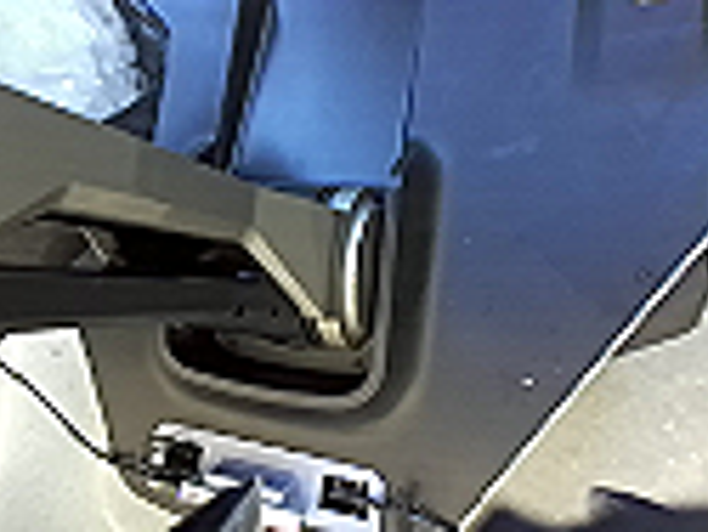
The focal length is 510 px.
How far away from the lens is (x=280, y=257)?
0.292 metres

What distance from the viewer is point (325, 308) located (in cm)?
34.0

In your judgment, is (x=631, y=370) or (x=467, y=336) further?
(x=631, y=370)

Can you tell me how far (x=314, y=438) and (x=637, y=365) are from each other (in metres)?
0.406

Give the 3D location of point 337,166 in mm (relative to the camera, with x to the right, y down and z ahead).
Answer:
(-15, -91, 469)

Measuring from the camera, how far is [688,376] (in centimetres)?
58.5

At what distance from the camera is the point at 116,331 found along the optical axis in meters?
0.503

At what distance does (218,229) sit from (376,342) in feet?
0.557

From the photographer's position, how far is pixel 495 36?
400 mm

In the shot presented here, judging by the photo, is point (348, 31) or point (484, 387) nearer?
point (484, 387)

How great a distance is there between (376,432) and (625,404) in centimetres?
36.4

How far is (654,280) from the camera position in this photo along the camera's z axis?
33.9 centimetres

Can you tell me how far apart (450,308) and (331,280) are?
9.7 cm

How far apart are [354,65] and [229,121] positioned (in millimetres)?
134

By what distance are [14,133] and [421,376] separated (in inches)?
11.80

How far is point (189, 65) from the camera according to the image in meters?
0.513

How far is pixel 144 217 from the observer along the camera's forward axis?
0.213 m

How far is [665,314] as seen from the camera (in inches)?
13.85

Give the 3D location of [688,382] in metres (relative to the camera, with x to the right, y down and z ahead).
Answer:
(0.382, 0.133, 0.584)

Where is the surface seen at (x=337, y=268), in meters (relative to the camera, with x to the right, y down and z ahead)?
(-0.011, 0.002, 0.342)

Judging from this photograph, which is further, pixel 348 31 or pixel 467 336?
pixel 348 31
